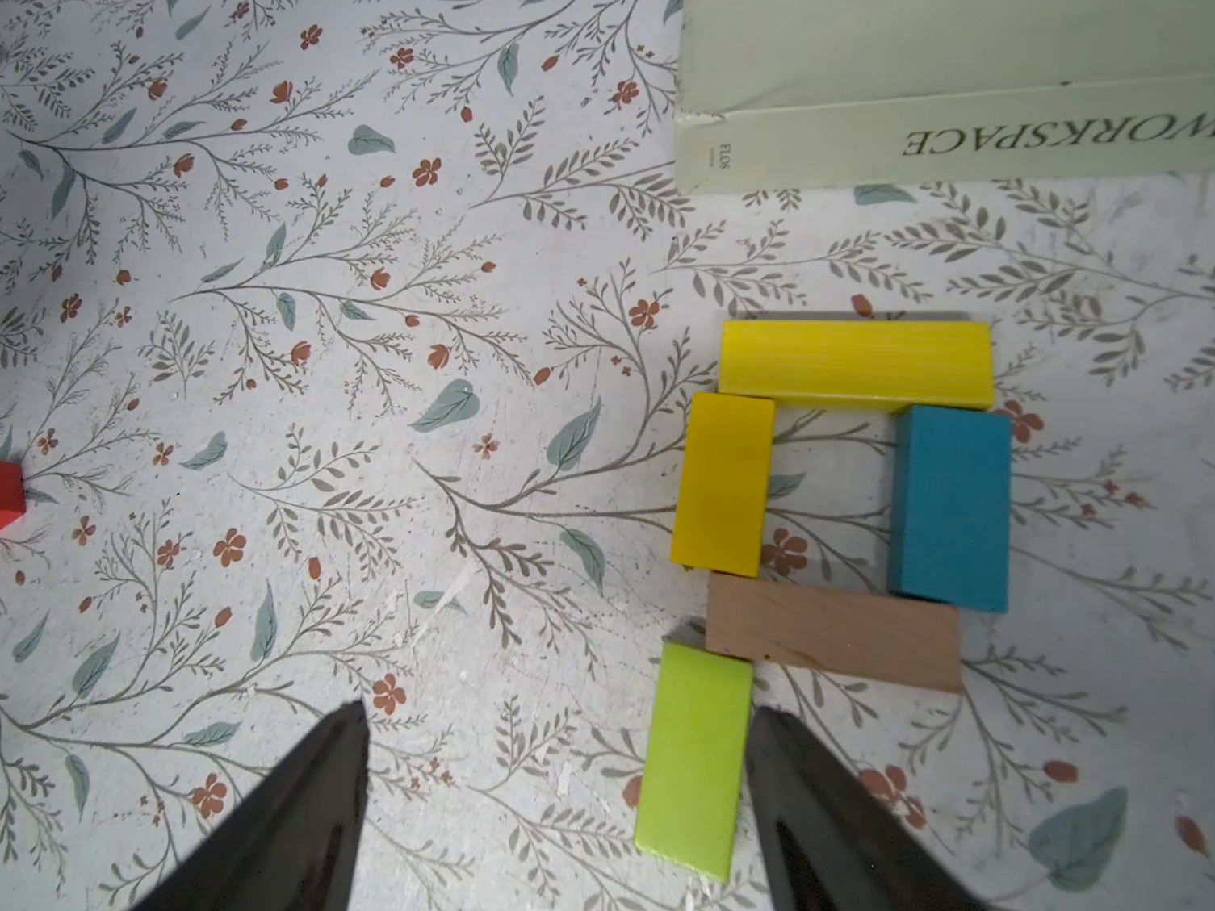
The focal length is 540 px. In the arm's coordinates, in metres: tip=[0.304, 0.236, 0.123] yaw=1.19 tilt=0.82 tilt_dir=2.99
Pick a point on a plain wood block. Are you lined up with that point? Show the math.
Plain wood block: pixel (832, 641)
Going straight down, the gripper lands at: (638, 686)
Error right in the picture ≈ 0.065 m
Error up in the picture ≈ 0.016 m
Picture right, in the arm's axes = (cos(yaw), sin(yaw)) = (cos(1.19), sin(1.19)) = (0.372, 0.928)
Picture up, in the arm's axes = (-sin(yaw), cos(yaw)) = (-0.928, 0.372)
Move = error right × picture right + error up × picture up = 0.065 × (0.372, 0.928) + 0.016 × (-0.928, 0.372) = (0.009, 0.066) m
New position = tip + move = (0.304, 0.236) + (0.009, 0.066) = (0.313, 0.302) m
Distance to move = √(0.009² + 0.066²) = 0.067 m
Lined up (within 0.02 m)? 0.067 ≥ 0.02, so no
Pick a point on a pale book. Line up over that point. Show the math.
Pale book: pixel (986, 33)
Going straight down, the gripper lands at: (638, 686)
Error right in the picture ≈ 0.133 m
Error up in the picture ≈ 0.203 m
Picture right, in the arm's axes = (cos(yaw), sin(yaw)) = (cos(1.19), sin(1.19)) = (0.372, 0.928)
Picture up, in the arm's axes = (-sin(yaw), cos(yaw)) = (-0.928, 0.372)
Move = error right × picture right + error up × picture up = 0.133 × (0.372, 0.928) + 0.203 × (-0.928, 0.372) = (-0.139, 0.199) m
New position = tip + move = (0.304, 0.236) + (-0.139, 0.199) = (0.165, 0.435) m
Distance to move = √((-0.139)² + 0.199²) = 0.243 m
Lined up to begin with (within 0.02 m)? 0.243 ≥ 0.02, so no
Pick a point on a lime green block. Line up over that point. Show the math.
Lime green block: pixel (694, 762)
Going straight down, the gripper lands at: (638, 686)
Error right in the picture ≈ 0.019 m
Error up in the picture ≈ -0.019 m
Picture right, in the arm's axes = (cos(yaw), sin(yaw)) = (cos(1.19), sin(1.19)) = (0.372, 0.928)
Picture up, in the arm's axes = (-sin(yaw), cos(yaw)) = (-0.928, 0.372)
Move = error right × picture right + error up × picture up = 0.019 × (0.372, 0.928) + (-0.019) × (-0.928, 0.372) = (0.025, 0.011) m
New position = tip + move = (0.304, 0.236) + (0.025, 0.011) = (0.329, 0.247) m
Distance to move = √(0.025² + 0.011²) = 0.027 m
Lined up to begin with (within 0.02 m)? 0.027 ≥ 0.02, so no
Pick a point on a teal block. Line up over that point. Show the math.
Teal block: pixel (950, 506)
Going straight down, the gripper lands at: (638, 686)
Error right in the picture ≈ 0.105 m
Error up in the picture ≈ 0.055 m
Picture right, in the arm's axes = (cos(yaw), sin(yaw)) = (cos(1.19), sin(1.19)) = (0.372, 0.928)
Picture up, in the arm's axes = (-sin(yaw), cos(yaw)) = (-0.928, 0.372)
Move = error right × picture right + error up × picture up = 0.105 × (0.372, 0.928) + 0.055 × (-0.928, 0.372) = (-0.012, 0.118) m
New position = tip + move = (0.304, 0.236) + (-0.012, 0.118) = (0.292, 0.354) m
Distance to move = √((-0.012)² + 0.118²) = 0.119 m
Lined up to begin with (within 0.02 m)? 0.119 ≥ 0.02, so no
